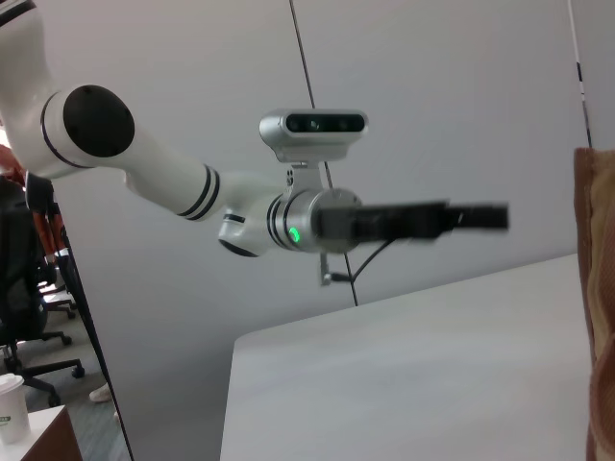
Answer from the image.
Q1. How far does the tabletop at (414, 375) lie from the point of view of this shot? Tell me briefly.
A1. Approximately 59.5cm.

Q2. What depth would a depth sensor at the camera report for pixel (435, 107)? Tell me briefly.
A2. About 86.5cm.

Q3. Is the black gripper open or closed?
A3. The gripper on the arm is blurry, but it looks closed.

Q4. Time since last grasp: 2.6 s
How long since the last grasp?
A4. 2.6 seconds

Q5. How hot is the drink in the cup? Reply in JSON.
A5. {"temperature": null, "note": "can't tell from the photo"}

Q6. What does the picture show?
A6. A white robot arm with a camera and a black gripper reaches over a white table beside a grey partition, with office chairs and a paper cup off to the left.

